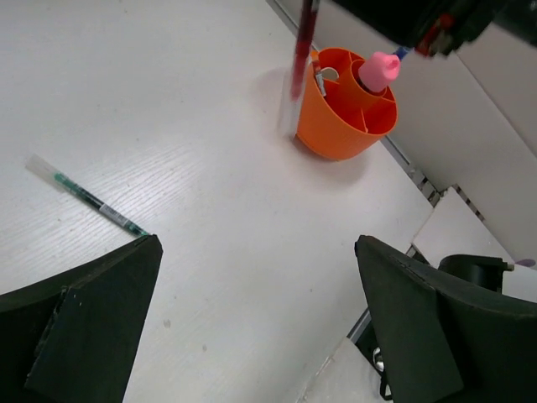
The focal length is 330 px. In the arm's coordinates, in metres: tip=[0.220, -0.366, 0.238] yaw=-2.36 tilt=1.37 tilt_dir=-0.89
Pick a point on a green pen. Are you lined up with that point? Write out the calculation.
Green pen: pixel (36, 165)
Where the gripper would land if lowered vertically: (169, 312)
Offset right in the picture ≈ -0.151 m
Offset up in the picture ≈ 0.132 m
Picture right, in the arm's axes = (cos(yaw), sin(yaw)) = (cos(-2.36), sin(-2.36)) = (-0.710, -0.704)
Picture up, in the arm's axes = (-sin(yaw), cos(yaw)) = (0.704, -0.710)
Move = offset right × picture right + offset up × picture up = -0.151 × (-0.710, -0.704) + 0.132 × (0.704, -0.710) = (0.200, 0.013) m
Target = tip + move = (0.220, -0.366) + (0.200, 0.013) = (0.420, -0.353) m
Distance to move = √(0.200² + 0.013²) = 0.200 m
Lined up (within 0.02 m)? 0.200 ≥ 0.02, so no
